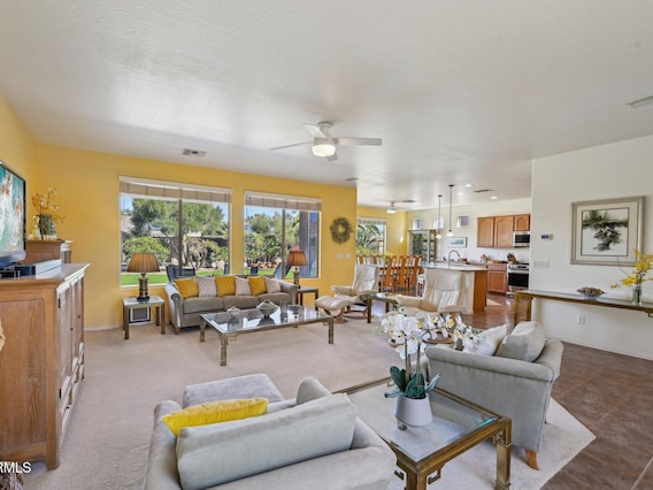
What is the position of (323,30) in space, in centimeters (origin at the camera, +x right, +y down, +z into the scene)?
(-2, -136, 203)

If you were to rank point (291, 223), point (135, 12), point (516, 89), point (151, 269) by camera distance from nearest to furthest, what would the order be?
point (135, 12) < point (516, 89) < point (151, 269) < point (291, 223)

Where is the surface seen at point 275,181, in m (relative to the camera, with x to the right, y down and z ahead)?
(-1.04, -1.28, 6.43)

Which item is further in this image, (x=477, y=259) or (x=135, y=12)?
(x=477, y=259)

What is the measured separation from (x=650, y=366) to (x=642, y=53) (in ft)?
11.3

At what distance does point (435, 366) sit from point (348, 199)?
5.53 m

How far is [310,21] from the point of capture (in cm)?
195

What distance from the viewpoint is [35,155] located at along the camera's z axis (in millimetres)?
4191

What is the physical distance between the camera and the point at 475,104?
10.1 feet

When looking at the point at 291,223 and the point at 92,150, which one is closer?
the point at 92,150

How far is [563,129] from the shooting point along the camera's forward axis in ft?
12.3

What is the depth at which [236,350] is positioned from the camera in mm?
3947

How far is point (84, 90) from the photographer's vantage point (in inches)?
110

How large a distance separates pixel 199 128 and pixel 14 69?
1.60 meters

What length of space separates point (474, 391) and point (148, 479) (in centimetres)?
197

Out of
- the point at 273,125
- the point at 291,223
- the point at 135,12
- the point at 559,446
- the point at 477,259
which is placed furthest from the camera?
the point at 477,259

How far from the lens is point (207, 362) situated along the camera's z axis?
11.6ft

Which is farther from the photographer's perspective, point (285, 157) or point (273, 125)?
point (285, 157)

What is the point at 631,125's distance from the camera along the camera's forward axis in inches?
144

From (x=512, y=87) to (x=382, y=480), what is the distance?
9.95 ft

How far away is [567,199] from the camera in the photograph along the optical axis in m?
4.72

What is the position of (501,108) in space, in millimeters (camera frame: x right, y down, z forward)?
(1701, -1327, 3189)

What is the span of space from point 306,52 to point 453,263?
8329 mm
